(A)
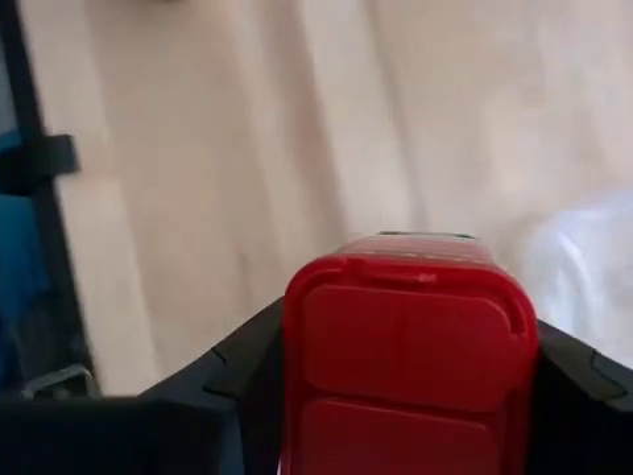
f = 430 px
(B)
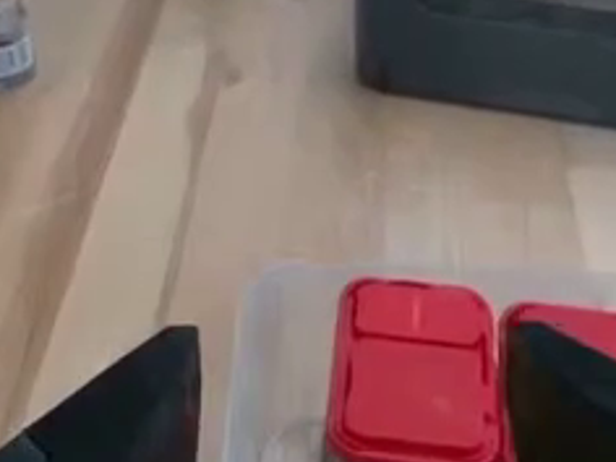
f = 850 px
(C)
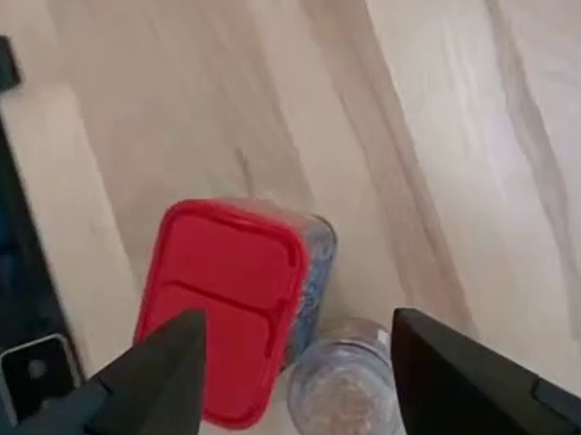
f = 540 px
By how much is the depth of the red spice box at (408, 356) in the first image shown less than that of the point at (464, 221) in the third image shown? 0.150 meters.
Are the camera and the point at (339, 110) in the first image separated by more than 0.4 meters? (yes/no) No.
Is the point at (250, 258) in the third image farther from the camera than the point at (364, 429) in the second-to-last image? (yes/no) No.
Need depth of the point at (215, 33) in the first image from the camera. 0.281 meters.
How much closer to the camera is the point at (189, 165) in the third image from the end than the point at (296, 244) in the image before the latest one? 0.116 meters.
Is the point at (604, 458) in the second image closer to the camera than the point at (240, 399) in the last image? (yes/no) Yes.
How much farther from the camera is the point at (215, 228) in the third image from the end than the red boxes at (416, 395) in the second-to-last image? 0.038 meters.
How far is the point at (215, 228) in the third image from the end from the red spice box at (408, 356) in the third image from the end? 0.221 meters.
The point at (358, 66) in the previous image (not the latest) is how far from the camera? 0.483 meters.
